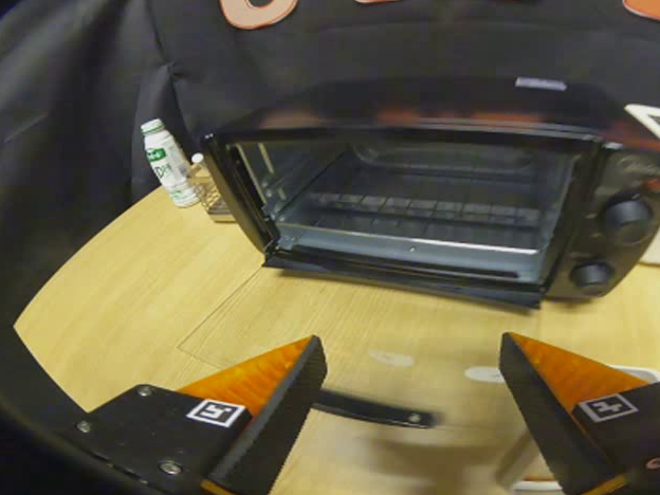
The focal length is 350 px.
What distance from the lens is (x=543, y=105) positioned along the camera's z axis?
0.203 meters

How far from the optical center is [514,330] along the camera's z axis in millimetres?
258

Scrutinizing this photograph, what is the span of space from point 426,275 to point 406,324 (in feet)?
0.178

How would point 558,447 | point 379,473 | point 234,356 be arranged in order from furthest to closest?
point 234,356, point 379,473, point 558,447

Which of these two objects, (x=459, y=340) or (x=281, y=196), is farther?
(x=281, y=196)

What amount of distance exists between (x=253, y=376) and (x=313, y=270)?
24.3 centimetres

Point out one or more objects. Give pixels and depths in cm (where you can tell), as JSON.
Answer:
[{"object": "white dish", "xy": [535, 470], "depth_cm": 16.1}, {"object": "light wood-grain table", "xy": [170, 295], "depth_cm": 43.1}, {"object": "toaster oven", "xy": [445, 189]}, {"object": "bottle", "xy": [168, 163], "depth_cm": 59.4}]

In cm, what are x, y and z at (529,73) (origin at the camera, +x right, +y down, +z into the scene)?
(36.6, -38.9, 50.6)

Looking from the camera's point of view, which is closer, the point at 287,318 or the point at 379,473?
the point at 379,473

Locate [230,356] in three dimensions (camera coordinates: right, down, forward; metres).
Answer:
(-0.105, 0.125, 0.325)

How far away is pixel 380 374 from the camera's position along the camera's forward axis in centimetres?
26.8

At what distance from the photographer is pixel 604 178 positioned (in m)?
0.149

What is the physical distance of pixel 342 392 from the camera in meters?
0.263

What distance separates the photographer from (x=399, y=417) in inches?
9.07

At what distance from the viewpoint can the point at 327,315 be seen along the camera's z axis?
13.16 inches

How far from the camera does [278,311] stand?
35.6cm

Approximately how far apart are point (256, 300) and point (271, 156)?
0.177 meters

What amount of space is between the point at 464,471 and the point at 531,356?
0.154 m
